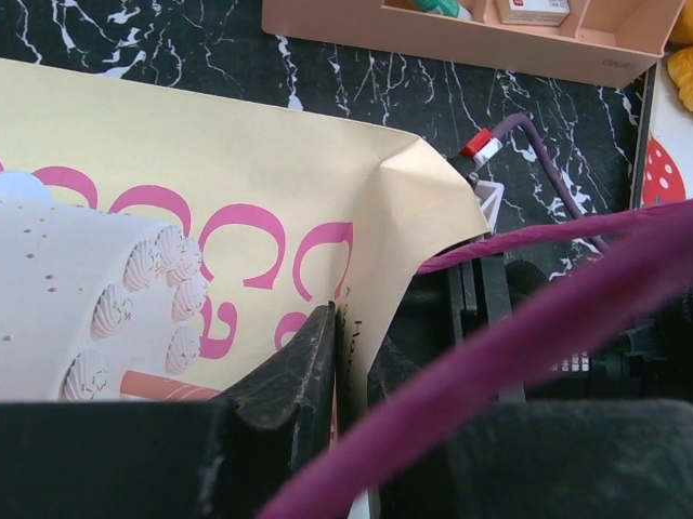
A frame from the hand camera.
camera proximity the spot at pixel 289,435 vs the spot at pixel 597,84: the spot at pixel 289,435
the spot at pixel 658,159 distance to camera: 39.6 cm
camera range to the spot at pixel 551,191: 36.7 cm
